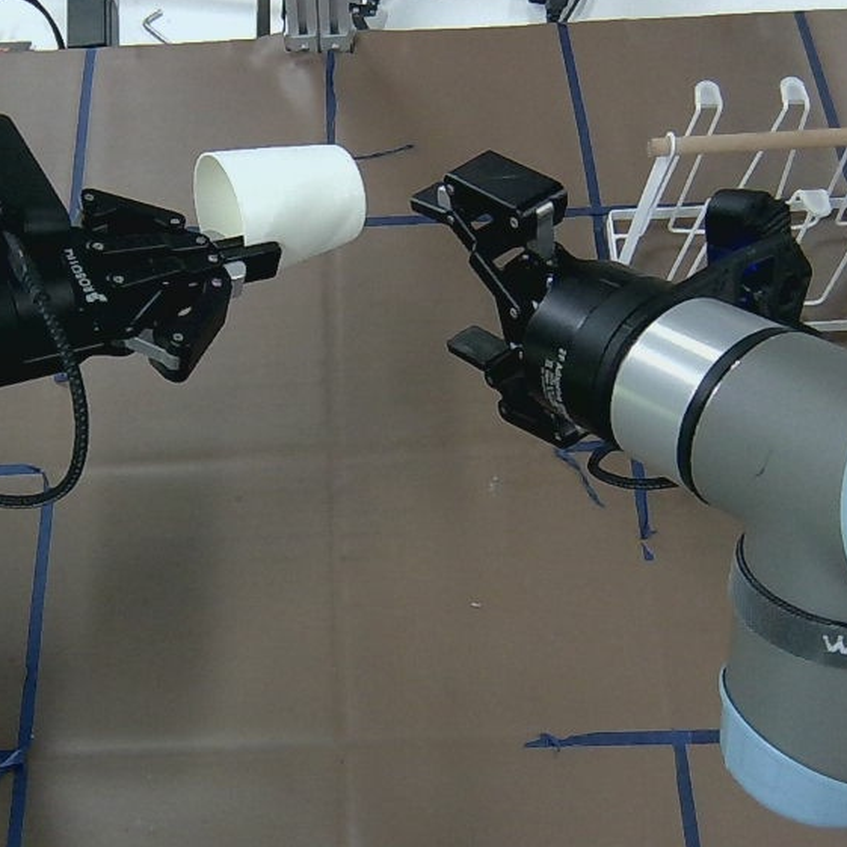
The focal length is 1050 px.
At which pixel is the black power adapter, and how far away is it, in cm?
(92, 9), 120.8 cm
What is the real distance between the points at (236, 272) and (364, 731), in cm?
38.8
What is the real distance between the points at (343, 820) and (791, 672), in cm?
43.8
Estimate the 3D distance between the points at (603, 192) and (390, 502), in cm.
37.3
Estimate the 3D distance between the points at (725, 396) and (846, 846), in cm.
50.5
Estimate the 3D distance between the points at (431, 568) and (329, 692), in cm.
12.7
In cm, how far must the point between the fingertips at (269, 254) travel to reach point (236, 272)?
4.3
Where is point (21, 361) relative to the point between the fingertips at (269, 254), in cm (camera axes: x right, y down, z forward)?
-11.4, 7.0, -9.2
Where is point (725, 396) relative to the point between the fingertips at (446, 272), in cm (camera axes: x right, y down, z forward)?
7.9, 8.4, -19.9
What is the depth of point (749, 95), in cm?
102.4
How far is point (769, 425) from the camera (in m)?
0.372
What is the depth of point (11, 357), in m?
0.501
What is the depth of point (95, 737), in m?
0.798
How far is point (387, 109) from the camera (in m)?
1.039
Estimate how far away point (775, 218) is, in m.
0.468
